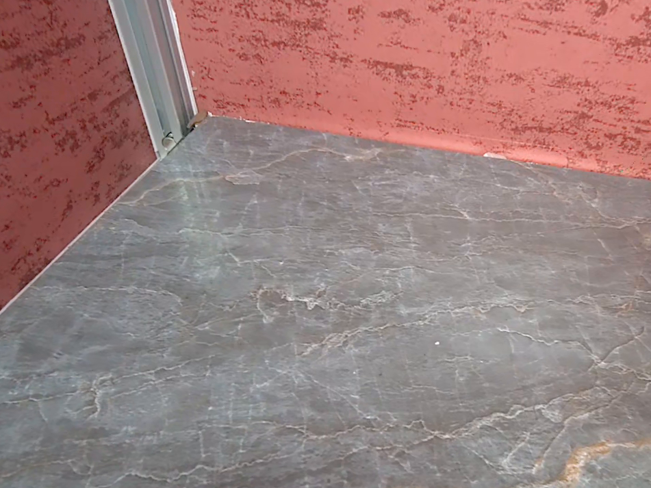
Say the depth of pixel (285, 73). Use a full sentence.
Pixel (285, 73) sits 45.4 cm from the camera.
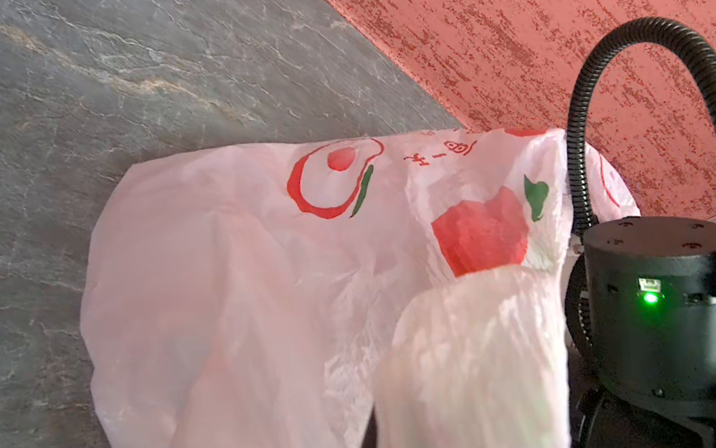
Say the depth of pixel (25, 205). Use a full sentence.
Pixel (25, 205) sits 26.5 cm from the camera.
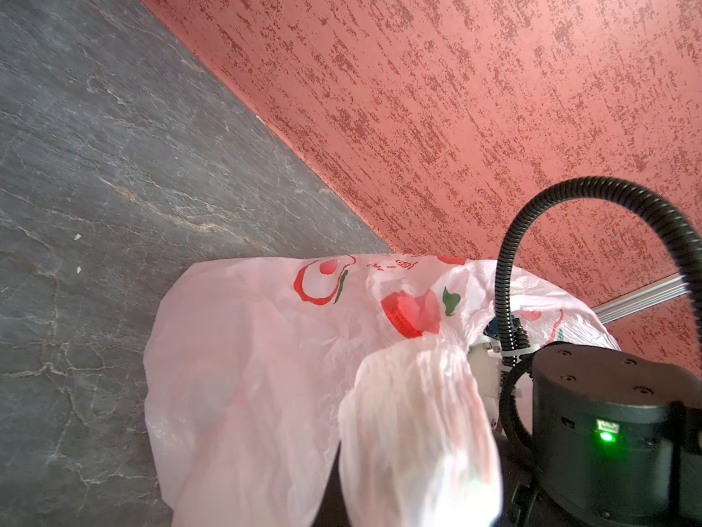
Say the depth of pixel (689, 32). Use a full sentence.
Pixel (689, 32) sits 40.6 cm from the camera.
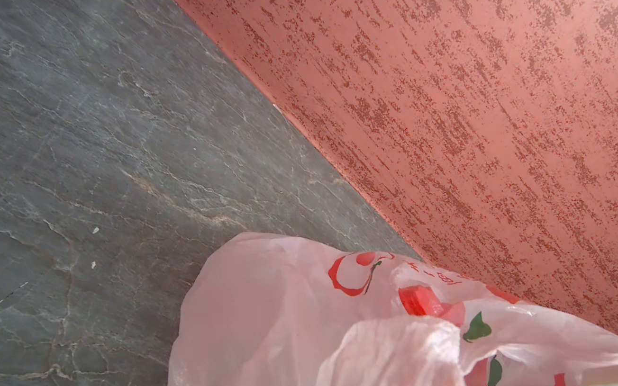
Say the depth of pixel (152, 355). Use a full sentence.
Pixel (152, 355) sits 25.4 cm from the camera.
